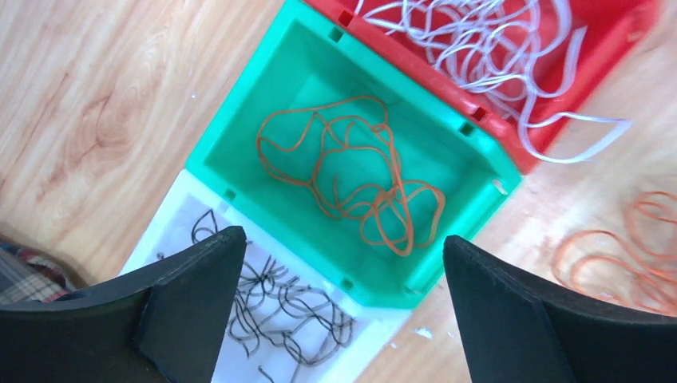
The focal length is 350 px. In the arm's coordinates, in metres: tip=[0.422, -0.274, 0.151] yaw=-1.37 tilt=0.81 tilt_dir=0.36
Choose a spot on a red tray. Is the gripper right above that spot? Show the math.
Red tray: pixel (619, 20)
Where the gripper would land: (371, 206)
Gap right in the image ≈ 0.147 m
Gap up in the image ≈ 0.119 m
Image right, in the arm's axes = (cos(yaw), sin(yaw)) = (cos(-1.37), sin(-1.37)) = (0.199, -0.980)
Image up, in the arm's axes = (-sin(yaw), cos(yaw)) = (0.980, 0.199)
Move = gap right × image right + gap up × image up = 0.147 × (0.199, -0.980) + 0.119 × (0.980, 0.199) = (0.146, -0.120) m
Target = tip + move = (0.422, -0.274) + (0.146, -0.120) = (0.568, -0.394) m
Distance to move = √(0.146² + (-0.120)²) = 0.189 m
Lined up (within 0.02 m)? 0.189 ≥ 0.02, so no
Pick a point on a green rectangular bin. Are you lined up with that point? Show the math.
Green rectangular bin: pixel (314, 68)
Where the gripper would land: (371, 206)
Gap right in the image ≈ -0.045 m
Gap up in the image ≈ 0.106 m
Image right, in the arm's axes = (cos(yaw), sin(yaw)) = (cos(-1.37), sin(-1.37)) = (0.199, -0.980)
Image up, in the arm's axes = (-sin(yaw), cos(yaw)) = (0.980, 0.199)
Move = gap right × image right + gap up × image up = -0.045 × (0.199, -0.980) + 0.106 × (0.980, 0.199) = (0.095, 0.065) m
Target = tip + move = (0.422, -0.274) + (0.095, 0.065) = (0.517, -0.209) m
Distance to move = √(0.095² + 0.065²) = 0.115 m
Lined up (within 0.02 m)? 0.115 ≥ 0.02, so no
